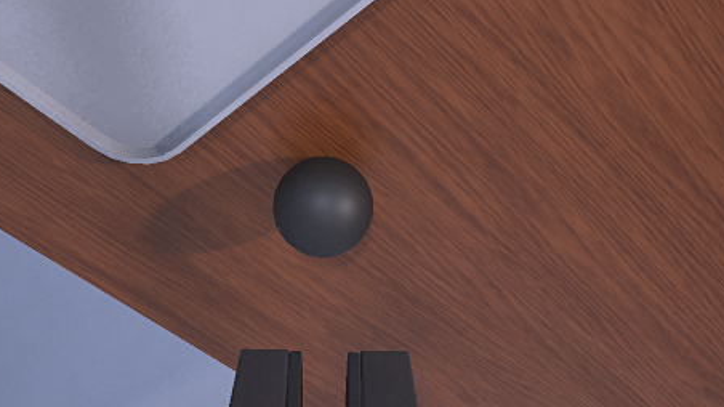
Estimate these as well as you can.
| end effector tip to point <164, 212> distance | 11.7 inches |
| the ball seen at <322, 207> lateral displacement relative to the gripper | left by 0.2 inches |
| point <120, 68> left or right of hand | left |
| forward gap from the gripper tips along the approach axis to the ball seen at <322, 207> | 6.8 inches |
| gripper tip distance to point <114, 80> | 10.0 inches |
